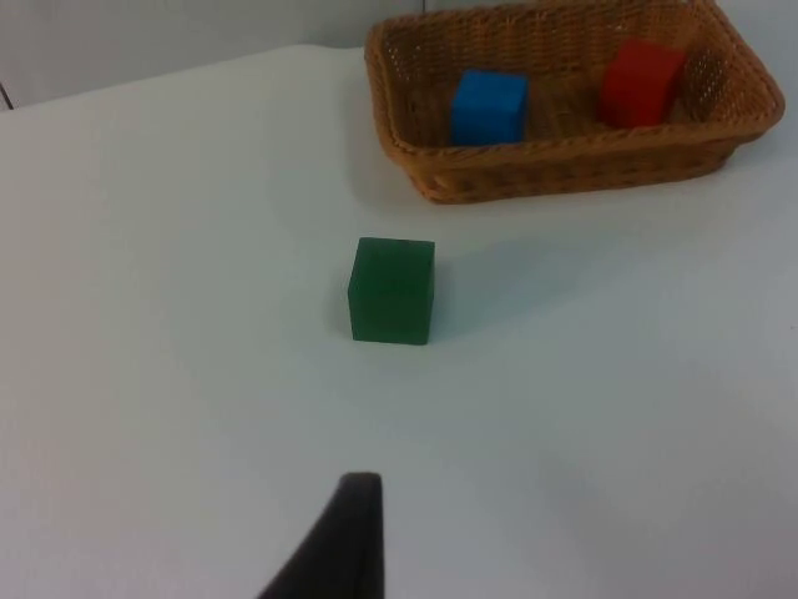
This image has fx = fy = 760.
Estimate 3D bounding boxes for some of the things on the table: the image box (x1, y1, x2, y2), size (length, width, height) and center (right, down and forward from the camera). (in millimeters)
green cube: [348, 238, 435, 346]; [51, 48, 50]; [-3, -3, 497] mm

